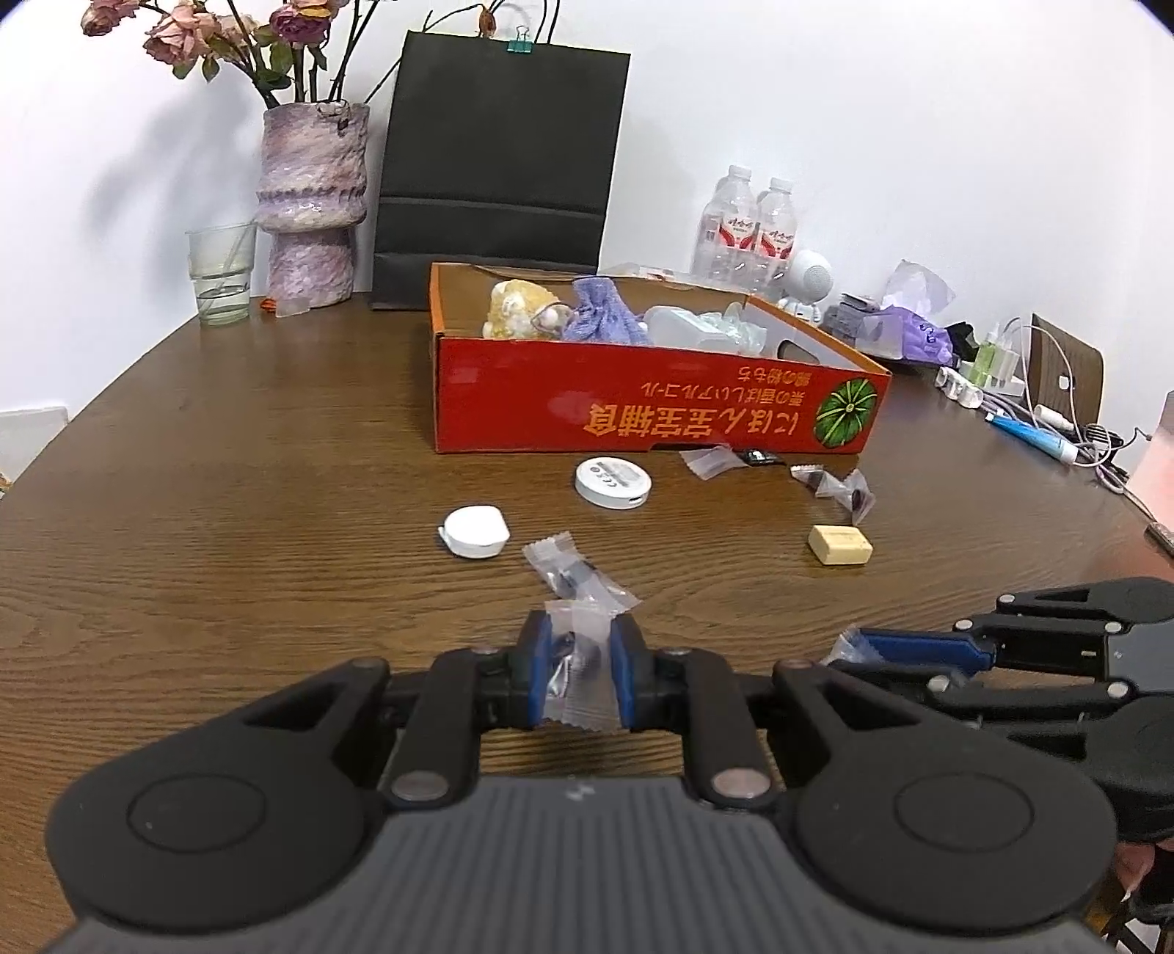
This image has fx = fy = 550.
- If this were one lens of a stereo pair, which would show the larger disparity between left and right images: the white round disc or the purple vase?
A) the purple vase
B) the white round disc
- B)
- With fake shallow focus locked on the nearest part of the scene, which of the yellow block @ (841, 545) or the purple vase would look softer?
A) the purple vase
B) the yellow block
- A)
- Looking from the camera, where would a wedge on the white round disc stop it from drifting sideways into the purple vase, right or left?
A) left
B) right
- A)
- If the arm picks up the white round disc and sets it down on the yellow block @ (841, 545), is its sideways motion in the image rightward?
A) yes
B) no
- A)
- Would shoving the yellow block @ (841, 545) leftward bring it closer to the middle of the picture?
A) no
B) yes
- B)
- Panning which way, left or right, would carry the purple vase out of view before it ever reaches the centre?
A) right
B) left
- A)
